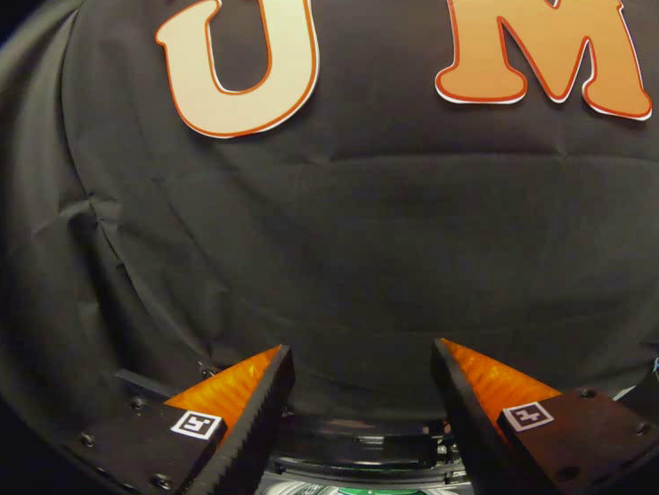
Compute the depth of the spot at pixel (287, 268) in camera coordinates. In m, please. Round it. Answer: 0.54 metres
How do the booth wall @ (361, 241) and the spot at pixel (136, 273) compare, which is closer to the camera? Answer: the booth wall @ (361, 241)
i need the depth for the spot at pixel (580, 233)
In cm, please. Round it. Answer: 34 centimetres
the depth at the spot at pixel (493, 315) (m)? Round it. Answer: 0.48 metres
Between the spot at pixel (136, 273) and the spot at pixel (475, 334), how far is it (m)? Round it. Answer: 0.76 metres
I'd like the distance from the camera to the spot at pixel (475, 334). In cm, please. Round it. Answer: 52 centimetres
